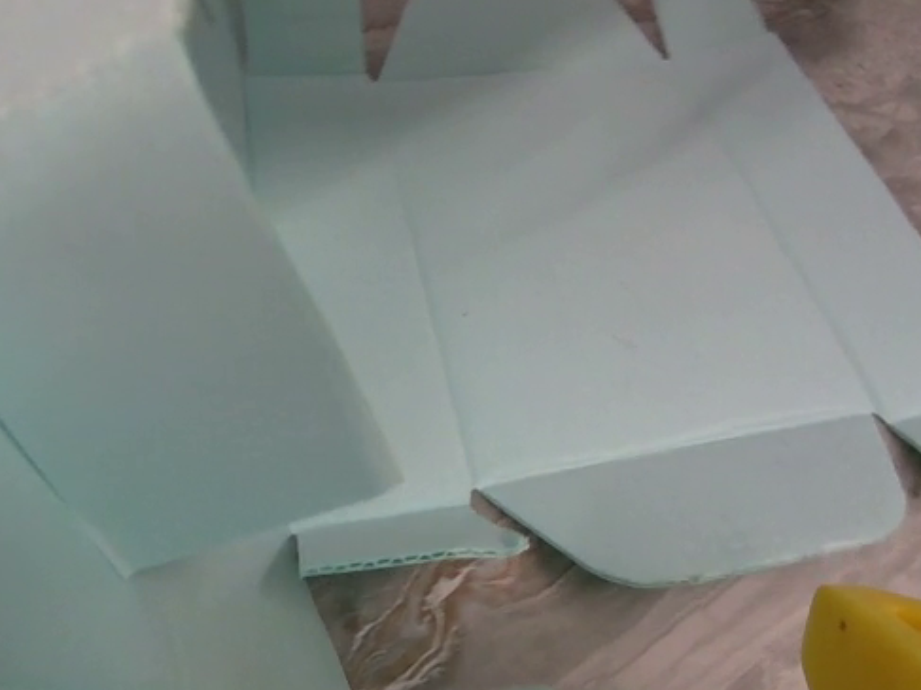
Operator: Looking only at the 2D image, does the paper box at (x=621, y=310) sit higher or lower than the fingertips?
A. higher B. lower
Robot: A
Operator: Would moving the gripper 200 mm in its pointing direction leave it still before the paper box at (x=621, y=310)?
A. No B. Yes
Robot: A
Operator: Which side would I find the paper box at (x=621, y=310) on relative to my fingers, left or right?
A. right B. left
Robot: A
